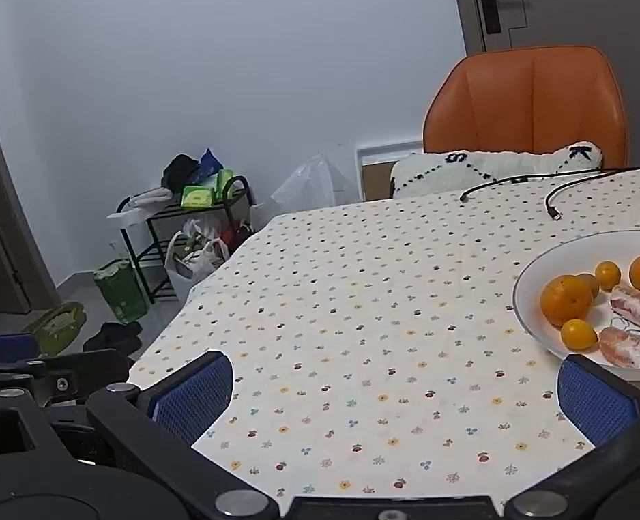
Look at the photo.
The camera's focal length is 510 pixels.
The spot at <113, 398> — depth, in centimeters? 9.0
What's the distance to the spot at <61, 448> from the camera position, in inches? 2.7
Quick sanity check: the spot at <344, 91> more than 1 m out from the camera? yes
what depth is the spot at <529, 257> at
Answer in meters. 0.513
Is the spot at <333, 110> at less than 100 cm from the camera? no
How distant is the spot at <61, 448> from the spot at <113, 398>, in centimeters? 2.1
